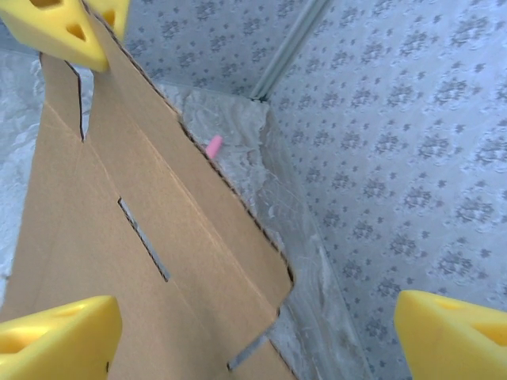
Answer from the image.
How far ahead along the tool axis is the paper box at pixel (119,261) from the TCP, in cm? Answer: Looks like 8.4 centimeters.
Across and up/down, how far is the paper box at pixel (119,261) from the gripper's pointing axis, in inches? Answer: Go 3.3 inches to the left and 1.9 inches down.
